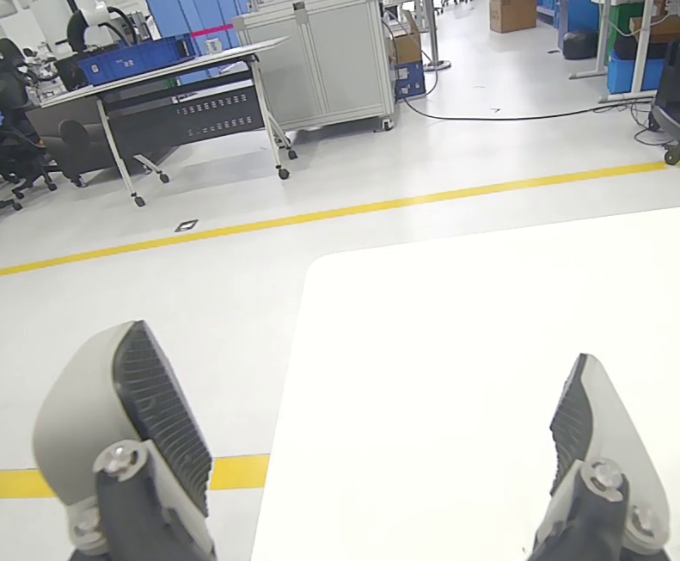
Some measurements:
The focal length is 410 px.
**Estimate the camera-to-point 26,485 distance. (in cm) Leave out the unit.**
128

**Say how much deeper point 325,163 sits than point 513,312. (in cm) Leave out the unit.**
254

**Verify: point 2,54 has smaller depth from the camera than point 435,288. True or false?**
false

